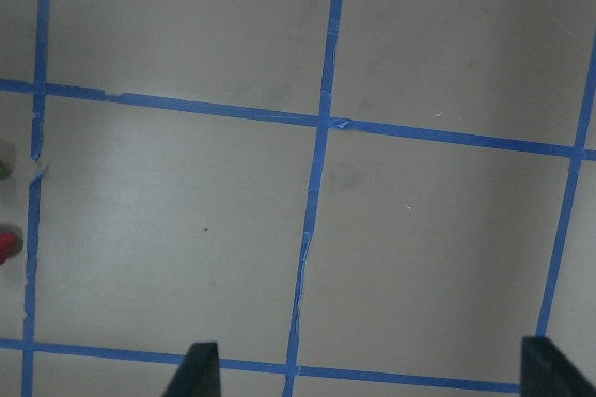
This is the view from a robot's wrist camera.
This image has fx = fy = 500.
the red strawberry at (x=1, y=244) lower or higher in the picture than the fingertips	higher
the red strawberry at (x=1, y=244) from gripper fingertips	0.394 meters
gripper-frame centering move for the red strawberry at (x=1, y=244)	0.296 meters left / 0.032 meters down
